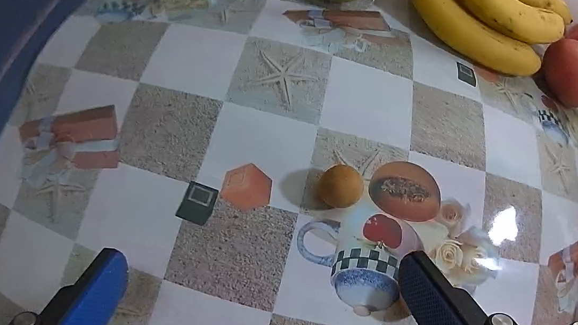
Can you tell whether the small brown fruit is broader than 50 mm? Format: JSON
=> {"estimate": false}
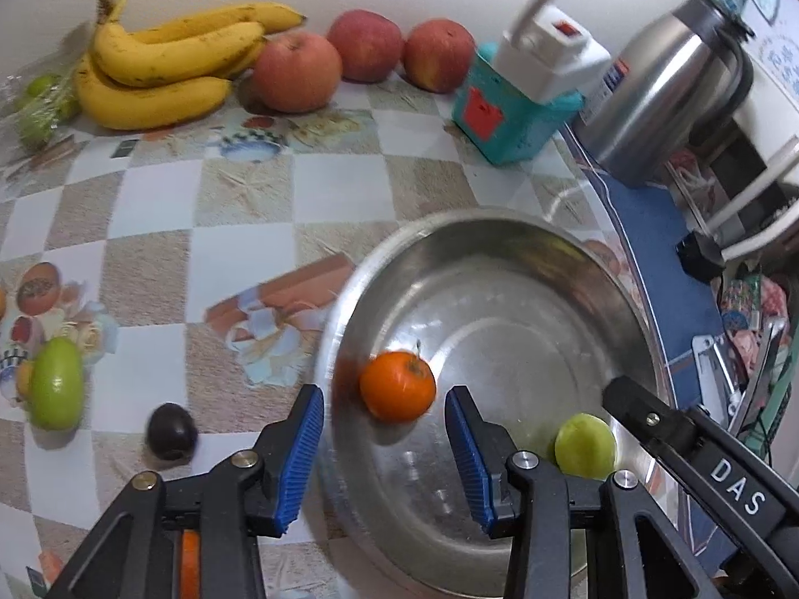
Can you tell whether the orange is broader than 70 mm? Format: JSON
=> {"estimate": false}
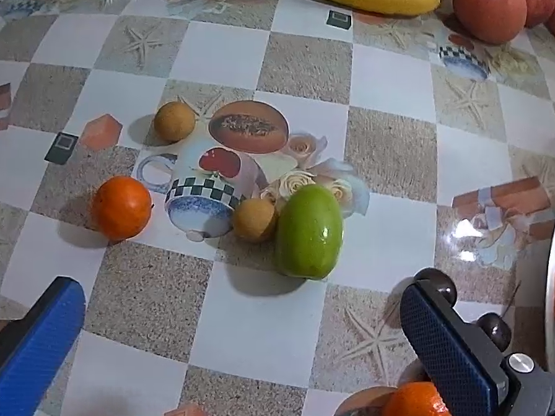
Can you tell whether the small tan fruit is broader than 10 mm? Format: JSON
=> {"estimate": true}
